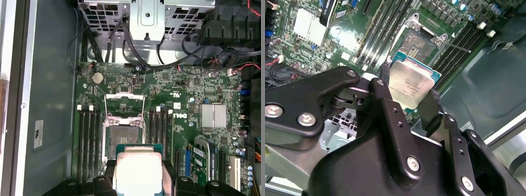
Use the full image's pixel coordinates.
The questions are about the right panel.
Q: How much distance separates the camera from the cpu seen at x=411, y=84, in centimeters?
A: Estimated at 14.6 cm.
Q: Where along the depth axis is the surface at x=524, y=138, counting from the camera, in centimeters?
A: I'd estimate 29.5 cm.
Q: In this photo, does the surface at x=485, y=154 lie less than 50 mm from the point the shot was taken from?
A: No.
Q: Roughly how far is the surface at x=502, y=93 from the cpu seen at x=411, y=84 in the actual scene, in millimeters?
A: About 123 mm apart.
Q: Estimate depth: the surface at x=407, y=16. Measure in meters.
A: It's roughly 0.242 m from the lens.
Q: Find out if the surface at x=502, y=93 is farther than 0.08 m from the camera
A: Yes.
